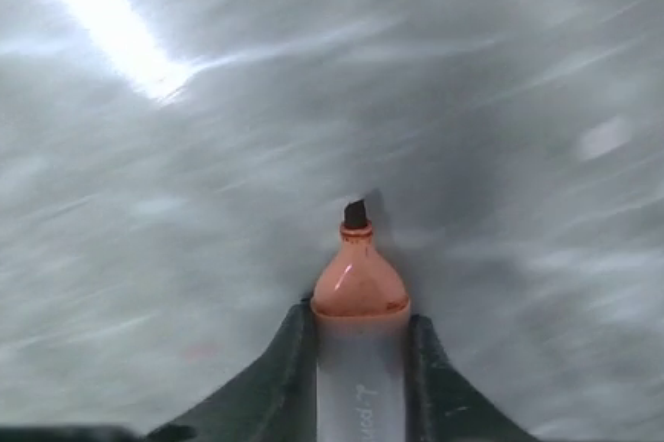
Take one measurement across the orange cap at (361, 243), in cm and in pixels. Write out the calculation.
Physical size ~ 2.7 cm
Edge pixels: (361, 201), (361, 317)
Size in the image = 317 - 201 = 116 px
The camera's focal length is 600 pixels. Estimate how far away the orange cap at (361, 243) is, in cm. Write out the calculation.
Distance = focal length * physical size / size in the image = 600 * 2.7 / 116 = 14.0 cm
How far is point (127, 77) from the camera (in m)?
0.124
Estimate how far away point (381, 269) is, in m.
0.139
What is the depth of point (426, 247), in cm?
14.6
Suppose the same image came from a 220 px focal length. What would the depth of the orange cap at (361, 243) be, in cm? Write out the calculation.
Distance = focal length * physical size / size in the image = 220 * 2.7 / 116 = 5.1 cm
